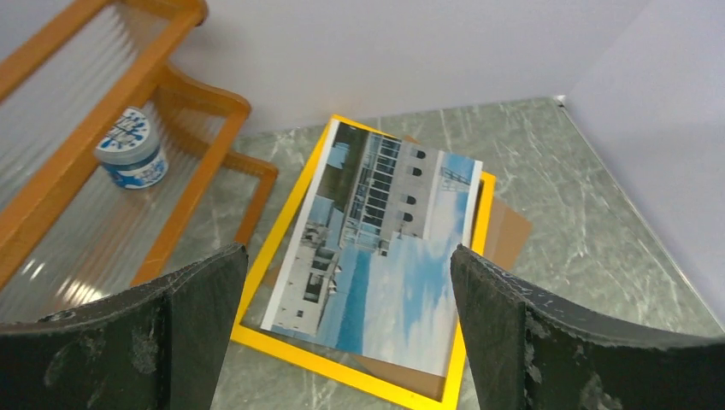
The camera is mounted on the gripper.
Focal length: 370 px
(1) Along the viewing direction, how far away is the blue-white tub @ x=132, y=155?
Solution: ~0.377 m
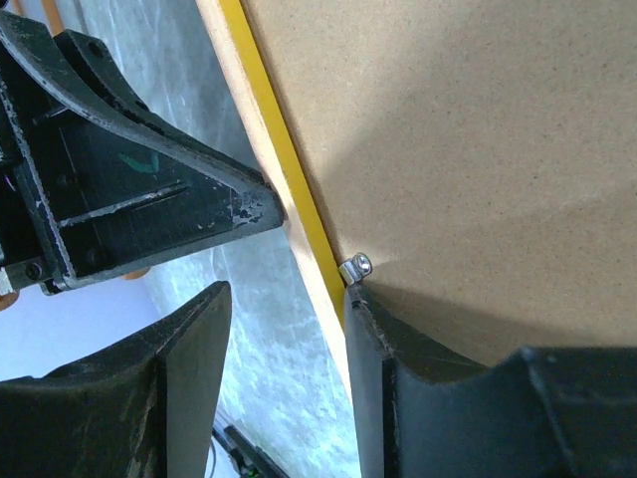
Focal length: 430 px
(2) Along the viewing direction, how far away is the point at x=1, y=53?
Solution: ~0.148 m
